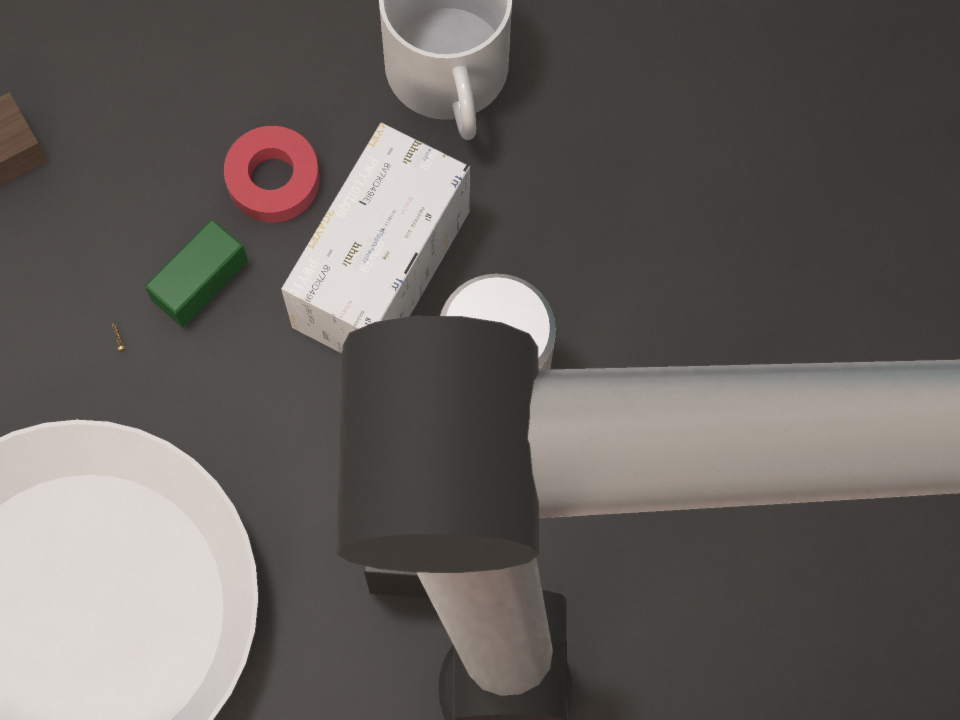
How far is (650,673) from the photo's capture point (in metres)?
1.22

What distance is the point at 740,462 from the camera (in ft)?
2.06

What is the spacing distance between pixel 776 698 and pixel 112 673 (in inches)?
17.01

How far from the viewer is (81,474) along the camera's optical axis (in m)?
1.25

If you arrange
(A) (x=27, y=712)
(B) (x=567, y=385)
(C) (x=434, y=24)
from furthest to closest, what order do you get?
(C) (x=434, y=24)
(A) (x=27, y=712)
(B) (x=567, y=385)

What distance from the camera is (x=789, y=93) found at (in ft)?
4.41

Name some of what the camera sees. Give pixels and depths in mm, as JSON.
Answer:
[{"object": "block", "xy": [196, 273], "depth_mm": 1263}, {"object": "box", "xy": [378, 239], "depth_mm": 1219}]

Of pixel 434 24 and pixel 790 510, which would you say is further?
pixel 434 24

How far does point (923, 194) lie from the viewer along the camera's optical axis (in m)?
1.32

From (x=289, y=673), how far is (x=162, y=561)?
0.11m

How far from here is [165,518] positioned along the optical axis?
4.077 ft

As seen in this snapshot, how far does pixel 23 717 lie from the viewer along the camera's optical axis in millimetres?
1203

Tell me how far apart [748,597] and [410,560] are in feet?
2.18

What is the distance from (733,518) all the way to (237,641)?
0.34 m

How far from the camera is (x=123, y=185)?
4.322 feet

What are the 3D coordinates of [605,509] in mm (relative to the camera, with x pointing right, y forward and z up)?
(42, 621, -50)

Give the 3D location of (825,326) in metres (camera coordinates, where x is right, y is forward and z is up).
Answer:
(0.239, 1.291, 0.023)

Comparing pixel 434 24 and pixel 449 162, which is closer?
pixel 449 162
